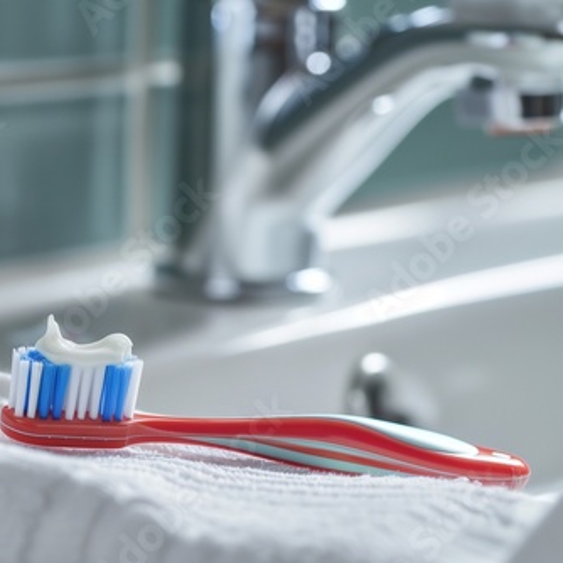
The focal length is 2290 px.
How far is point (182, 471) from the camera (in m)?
0.49
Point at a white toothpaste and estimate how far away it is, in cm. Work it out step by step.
Pixel: (83, 351)
Edges: (36, 344), (130, 353)
Apparent span = sqrt((130 - 36)^2 + (353 - 344)^2) = 94 px
Actual span ≈ 2.1 cm
Depth = focal length * actual span / apparent span = 2290 * 2.1 / 94 = 51.2 cm
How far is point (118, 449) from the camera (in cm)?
51.5
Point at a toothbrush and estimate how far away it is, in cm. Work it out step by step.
Pixel: (319, 444)
Edges: (10, 383), (526, 474)
Apparent span = sqrt((526 - 10)^2 + (474 - 383)^2) = 524 px
Actual span ≈ 11.7 cm
Depth = focal length * actual span / apparent span = 2290 * 11.7 / 524 = 51.1 cm
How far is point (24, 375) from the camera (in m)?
0.51
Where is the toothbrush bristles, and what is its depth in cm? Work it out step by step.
Pixel: (73, 388)
Edges: (10, 383), (137, 393)
Apparent span = sqrt((137 - 10)^2 + (393 - 383)^2) = 127 px
Actual span ≈ 2.8 cm
Depth = focal length * actual span / apparent span = 2290 * 2.8 / 127 = 50.5 cm
